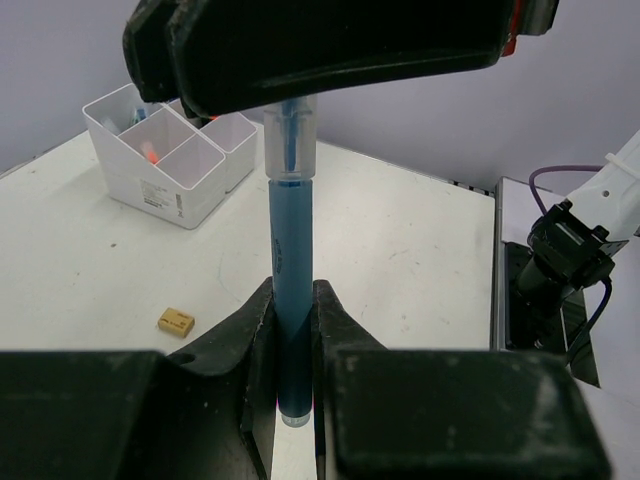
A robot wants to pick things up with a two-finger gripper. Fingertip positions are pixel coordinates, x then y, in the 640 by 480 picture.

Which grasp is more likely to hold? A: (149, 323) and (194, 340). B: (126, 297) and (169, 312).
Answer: A

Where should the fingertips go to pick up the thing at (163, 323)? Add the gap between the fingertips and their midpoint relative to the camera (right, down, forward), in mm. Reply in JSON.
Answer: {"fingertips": [[164, 341], [188, 309]], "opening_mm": 46, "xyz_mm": [-148, 89, 429]}

